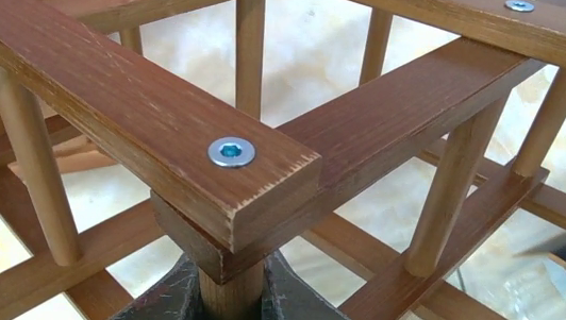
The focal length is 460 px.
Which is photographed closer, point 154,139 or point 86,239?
point 154,139

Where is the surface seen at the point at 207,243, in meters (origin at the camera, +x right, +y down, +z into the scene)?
(-0.013, 0.015, 0.079)

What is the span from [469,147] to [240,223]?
10.7cm

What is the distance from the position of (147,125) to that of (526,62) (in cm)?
11.0

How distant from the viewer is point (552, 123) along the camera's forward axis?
23.4 cm

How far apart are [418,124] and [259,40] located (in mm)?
116

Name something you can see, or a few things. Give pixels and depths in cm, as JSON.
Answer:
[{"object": "wine rack", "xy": [149, 122], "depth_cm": 8.6}]

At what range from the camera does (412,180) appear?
1.116ft

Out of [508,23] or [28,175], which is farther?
[28,175]

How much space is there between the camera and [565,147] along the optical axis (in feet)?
1.135

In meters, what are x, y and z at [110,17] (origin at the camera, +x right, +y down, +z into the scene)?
(-0.057, -0.046, 0.148)

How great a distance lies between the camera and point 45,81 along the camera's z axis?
0.323 ft

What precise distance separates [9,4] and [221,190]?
100 millimetres

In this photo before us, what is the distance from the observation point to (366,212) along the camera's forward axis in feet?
1.103

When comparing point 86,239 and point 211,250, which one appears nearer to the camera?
point 211,250

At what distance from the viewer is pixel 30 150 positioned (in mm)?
153

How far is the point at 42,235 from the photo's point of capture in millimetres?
208

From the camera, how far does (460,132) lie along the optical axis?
0.153 m
